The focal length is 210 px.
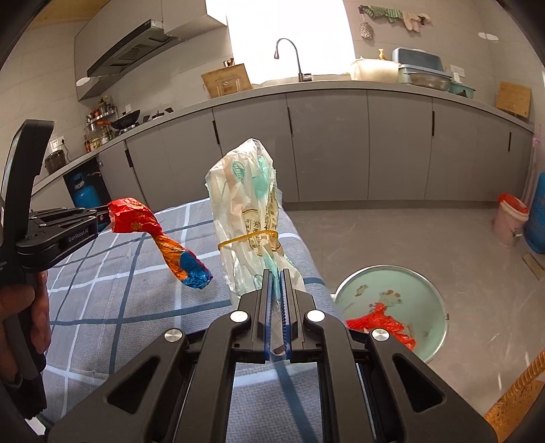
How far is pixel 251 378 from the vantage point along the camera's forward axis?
0.510 ft

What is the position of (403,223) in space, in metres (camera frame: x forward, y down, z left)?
(1.068, -0.001, -0.763)

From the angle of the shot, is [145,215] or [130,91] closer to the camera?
[145,215]

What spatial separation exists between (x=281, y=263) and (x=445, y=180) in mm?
1404

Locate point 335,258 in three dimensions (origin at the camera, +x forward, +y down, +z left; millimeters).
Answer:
(962, 166, -293)

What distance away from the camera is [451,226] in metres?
0.950

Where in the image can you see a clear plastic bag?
(249,218)

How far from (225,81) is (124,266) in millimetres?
1499

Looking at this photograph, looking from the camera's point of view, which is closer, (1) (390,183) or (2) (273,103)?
(2) (273,103)

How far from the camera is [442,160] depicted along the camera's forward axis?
0.917 m

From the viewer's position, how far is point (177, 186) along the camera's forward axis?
138.8 centimetres

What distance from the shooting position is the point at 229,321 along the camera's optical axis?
73 millimetres

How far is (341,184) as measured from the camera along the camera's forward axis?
1.167 metres

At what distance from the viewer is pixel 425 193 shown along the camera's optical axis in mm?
1068

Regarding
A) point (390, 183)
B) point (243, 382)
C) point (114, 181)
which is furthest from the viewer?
point (114, 181)

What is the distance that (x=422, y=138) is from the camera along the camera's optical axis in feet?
2.912

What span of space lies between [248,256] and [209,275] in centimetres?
13.8

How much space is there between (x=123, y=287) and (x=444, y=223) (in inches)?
58.96
